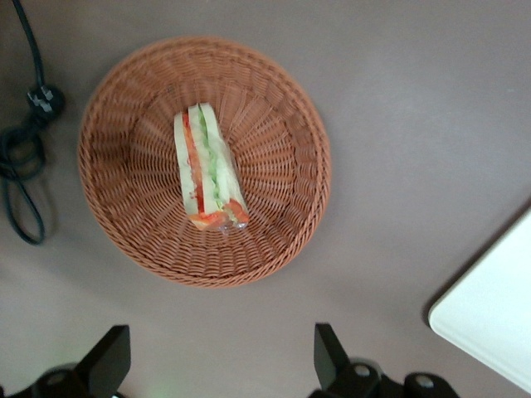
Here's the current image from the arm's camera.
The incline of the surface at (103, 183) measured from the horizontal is 59 degrees.
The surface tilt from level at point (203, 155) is 54 degrees.
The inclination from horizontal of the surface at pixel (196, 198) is 33 degrees.
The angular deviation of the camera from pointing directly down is 17 degrees.
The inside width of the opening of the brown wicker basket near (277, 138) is 27.0 cm.
